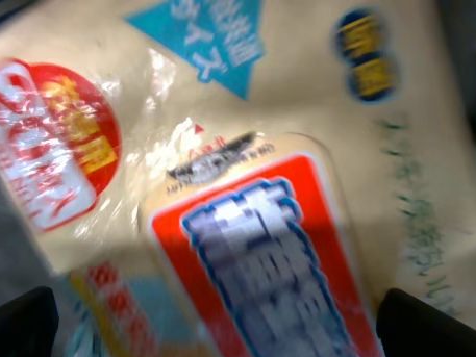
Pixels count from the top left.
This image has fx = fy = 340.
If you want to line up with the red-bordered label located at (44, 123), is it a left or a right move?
left
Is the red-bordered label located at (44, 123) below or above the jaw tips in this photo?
above
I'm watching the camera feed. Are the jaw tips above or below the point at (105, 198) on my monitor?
below
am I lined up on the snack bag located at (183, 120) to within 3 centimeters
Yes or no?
no
